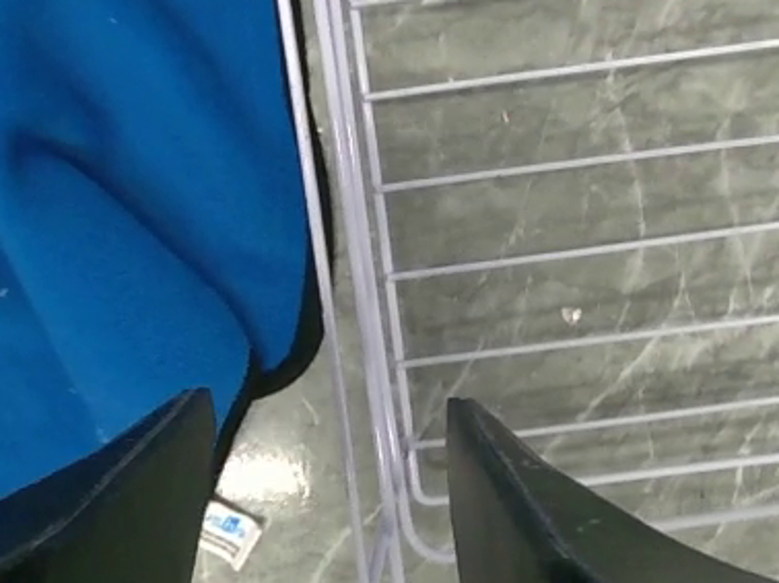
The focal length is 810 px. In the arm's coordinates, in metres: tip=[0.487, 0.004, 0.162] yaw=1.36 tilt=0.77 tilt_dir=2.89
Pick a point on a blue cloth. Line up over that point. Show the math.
Blue cloth: pixel (3, 188)
Going straight down, the gripper lands at: (331, 320)
Gap right in the picture ≈ -0.098 m
Gap up in the picture ≈ 0.043 m
Picture right, in the arm's axes = (cos(yaw), sin(yaw)) = (cos(1.36), sin(1.36)) = (0.209, 0.978)
Picture up, in the arm's axes = (-sin(yaw), cos(yaw)) = (-0.978, 0.209)
Move = gap right × picture right + gap up × picture up = -0.098 × (0.209, 0.978) + 0.043 × (-0.978, 0.209) = (-0.063, -0.087) m
New position = tip + move = (0.487, 0.004) + (-0.063, -0.087) = (0.424, -0.083) m
Length of the move = √((-0.063)² + (-0.087)²) = 0.107 m
Already lined up (within 0.02 m)? 0.107 ≥ 0.02, so no
